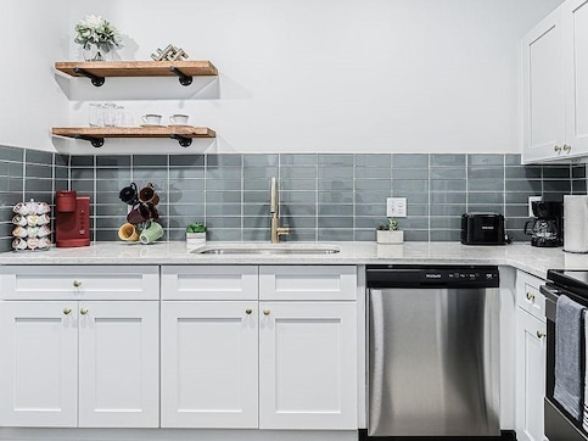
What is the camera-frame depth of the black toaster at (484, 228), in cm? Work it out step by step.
Opposite edges: (460, 228), (505, 228)
Actual size across the view ~ 23.4 cm
Apparent size = 505 - 460 = 45 px
Focal length ~ 560 px
Distance from the camera = focal length * actual size / apparent size = 560 * 23.4 / 45 = 291.2 cm
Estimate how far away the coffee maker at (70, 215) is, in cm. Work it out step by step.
Opposite edges: (73, 190), (72, 247)
Actual size across the view ~ 29.4 cm
Apparent size = sqrt((73 - 72)**2 + (247 - 190)**2) = 57 px
Distance from the camera = focal length * actual size / apparent size = 560 * 29.4 / 57 = 288.8 cm
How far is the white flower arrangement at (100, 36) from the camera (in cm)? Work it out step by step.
Opposite edges: (73, 39), (121, 39)
Actual size across the view ~ 26.1 cm
Apparent size = 121 - 73 = 48 px
Distance from the camera = focal length * actual size / apparent size = 560 * 26.1 / 48 = 304.5 cm
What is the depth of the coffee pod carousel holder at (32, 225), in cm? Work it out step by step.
Opposite edges: (32, 199), (31, 250)
Actual size across the view ~ 24.7 cm
Apparent size = sqrt((32 - 31)**2 + (250 - 199)**2) = 51 px
Distance from the camera = focal length * actual size / apparent size = 560 * 24.7 / 51 = 271.2 cm
